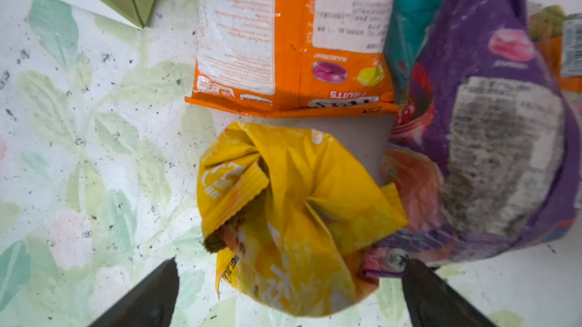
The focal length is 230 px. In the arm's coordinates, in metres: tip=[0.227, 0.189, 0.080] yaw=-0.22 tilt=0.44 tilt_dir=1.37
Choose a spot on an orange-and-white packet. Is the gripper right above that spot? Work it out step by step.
Orange-and-white packet: pixel (295, 1)
Spot straight below the gripper: (288, 273)
Error right in the picture ≈ 0.003 m
Error up in the picture ≈ 0.108 m
Picture right, in the arm's axes = (cos(yaw), sin(yaw)) = (cos(-0.22), sin(-0.22)) = (0.976, -0.218)
Picture up, in the arm's axes = (-sin(yaw), cos(yaw)) = (0.218, 0.976)
Move = error right · picture right + error up · picture up = 0.003 · (0.976, -0.218) + 0.108 · (0.218, 0.976) = (0.026, 0.105) m
New position = tip + move = (0.227, 0.189) + (0.026, 0.105) = (0.253, 0.294) m
Length of the move = √(0.026² + 0.105²) = 0.108 m
Lined up (within 0.02 m)? 0.108 ≥ 0.02, so no
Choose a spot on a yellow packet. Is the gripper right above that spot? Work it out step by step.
Yellow packet: pixel (295, 208)
Spot straight below the gripper: (288, 273)
Error right in the picture ≈ 0.003 m
Error up in the picture ≈ 0.028 m
Picture right, in the arm's axes = (cos(yaw), sin(yaw)) = (cos(-0.22), sin(-0.22)) = (0.976, -0.218)
Picture up, in the arm's axes = (-sin(yaw), cos(yaw)) = (0.218, 0.976)
Move = error right · picture right + error up · picture up = 0.003 · (0.976, -0.218) + 0.028 · (0.218, 0.976) = (0.009, 0.027) m
New position = tip + move = (0.227, 0.189) + (0.009, 0.027) = (0.236, 0.216) m
Length of the move = √(0.009² + 0.027²) = 0.028 m
Lined up (within 0.02 m)? 0.028 ≥ 0.02, so no
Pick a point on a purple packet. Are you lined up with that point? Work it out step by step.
Purple packet: pixel (487, 157)
Spot straight below the gripper: (288, 273)
Error right in the picture ≈ 0.079 m
Error up in the picture ≈ 0.045 m
Picture right, in the arm's axes = (cos(yaw), sin(yaw)) = (cos(-0.22), sin(-0.22)) = (0.976, -0.218)
Picture up, in the arm's axes = (-sin(yaw), cos(yaw)) = (0.218, 0.976)
Move = error right · picture right + error up · picture up = 0.079 · (0.976, -0.218) + 0.045 · (0.218, 0.976) = (0.087, 0.027) m
New position = tip + move = (0.227, 0.189) + (0.087, 0.027) = (0.314, 0.216) m
Length of the move = √(0.087² + 0.027²) = 0.091 m
Lined up (within 0.02 m)? 0.091 ≥ 0.02, so no
